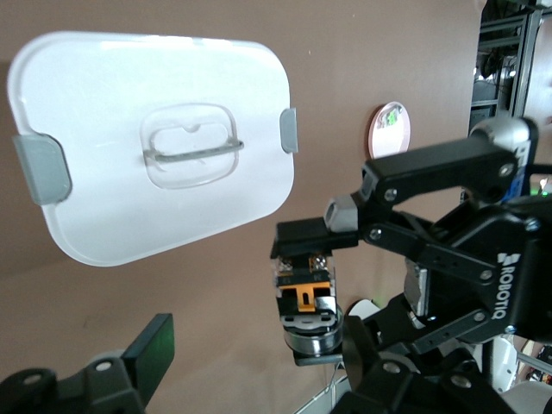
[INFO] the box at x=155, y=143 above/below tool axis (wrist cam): Up by 11.8 cm.
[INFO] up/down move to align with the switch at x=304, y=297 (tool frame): Up by 2.1 cm.
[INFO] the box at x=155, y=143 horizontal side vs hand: Left.
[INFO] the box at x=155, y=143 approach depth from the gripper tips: 21.6 cm.
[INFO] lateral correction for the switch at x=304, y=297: Right by 2.2 cm.
